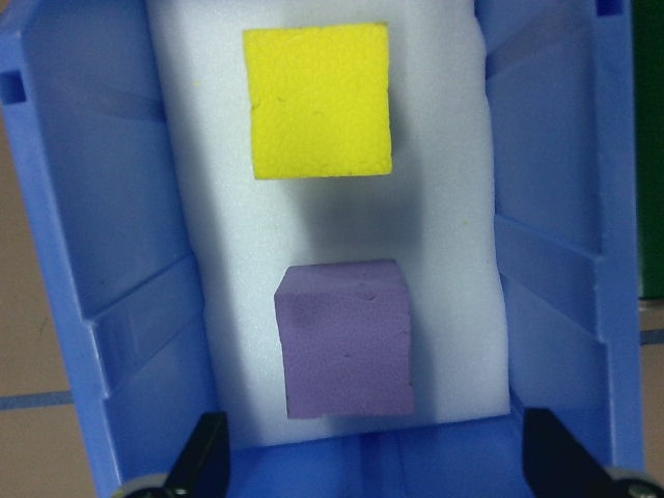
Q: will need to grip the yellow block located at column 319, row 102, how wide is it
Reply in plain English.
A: About 2 inches, judging by the image.
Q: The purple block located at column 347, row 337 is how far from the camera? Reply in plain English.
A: 8 inches or so.
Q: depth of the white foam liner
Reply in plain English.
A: That's 11 inches.
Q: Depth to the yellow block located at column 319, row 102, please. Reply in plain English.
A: It's roughly 8 inches from the lens.
